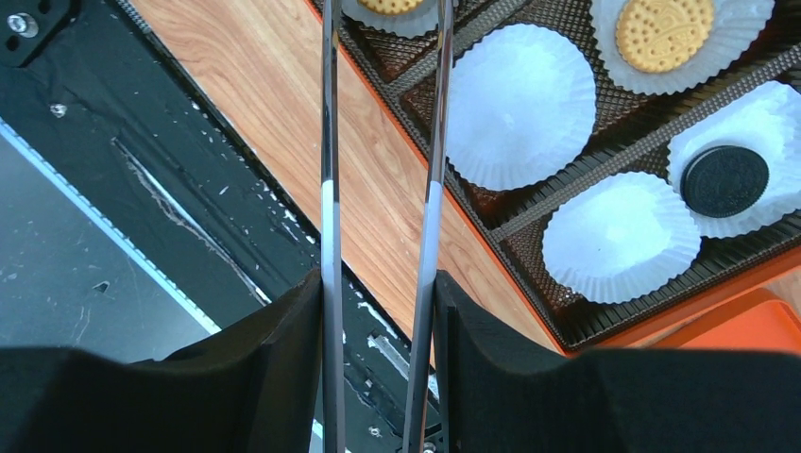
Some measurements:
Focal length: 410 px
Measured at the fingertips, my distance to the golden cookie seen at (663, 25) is twenty-one centimetres.
